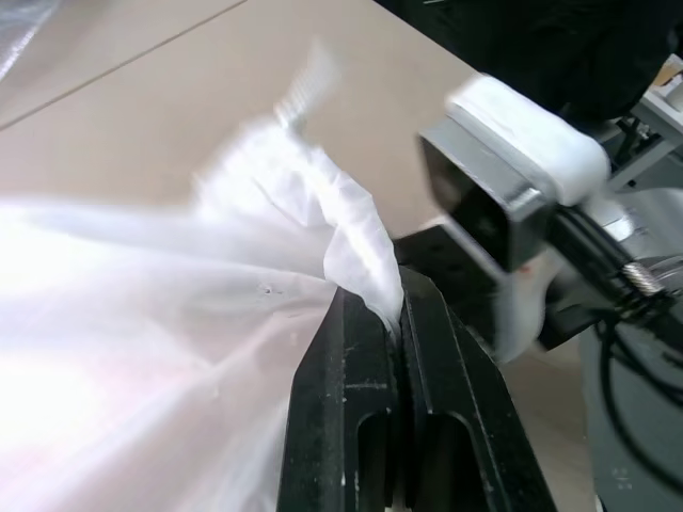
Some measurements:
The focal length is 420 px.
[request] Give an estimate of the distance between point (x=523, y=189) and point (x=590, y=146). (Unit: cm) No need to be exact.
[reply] 2 cm
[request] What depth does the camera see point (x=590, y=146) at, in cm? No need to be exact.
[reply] 10 cm
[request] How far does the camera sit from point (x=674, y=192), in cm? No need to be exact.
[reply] 17 cm
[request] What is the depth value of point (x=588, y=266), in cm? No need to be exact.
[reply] 10 cm
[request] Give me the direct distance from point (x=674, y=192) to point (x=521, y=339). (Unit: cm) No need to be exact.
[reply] 9 cm
